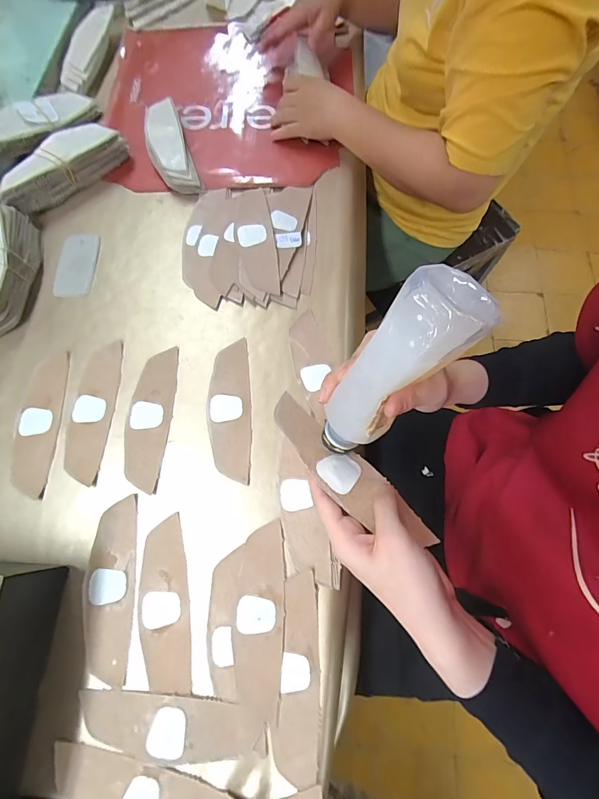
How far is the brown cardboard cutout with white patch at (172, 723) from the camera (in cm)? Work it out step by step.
Edge pixels: (81, 713), (262, 730)
Actual span ≈ 17.2 cm
Apparent span = √((262 - 81)² + (730 - 713)²) = 182 px
Focal length ≈ 360 px
Distance = focal length × actual span / apparent span = 360 × 17.2 / 182 = 34.0 cm
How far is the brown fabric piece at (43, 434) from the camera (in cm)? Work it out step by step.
Edge pixels: (64, 351), (34, 499)
Actual span ≈ 18.5 cm
Apparent span = √((64 - 34)² + (499 - 351)²) = 151 px
Distance = focal length × actual span / apparent span = 360 × 18.5 / 151 = 44.1 cm
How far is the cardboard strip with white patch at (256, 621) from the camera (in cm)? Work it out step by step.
Edge pixels: (270, 522), (264, 722)
Actual span ≈ 20.7 cm
Apparent span = √((270 - 264)² + (722 - 522)²) = 200 px
Distance = focal length × actual span / apparent span = 360 × 20.7 / 200 = 37.3 cm
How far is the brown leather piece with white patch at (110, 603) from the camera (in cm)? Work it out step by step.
Edge pixels: (117, 501), (111, 687)
Actual span ≈ 19.6 cm
Apparent span = √((117 - 111)² + (687 - 501)²) = 186 px
Distance = focal length × actual span / apparent span = 360 × 19.6 / 186 = 37.9 cm
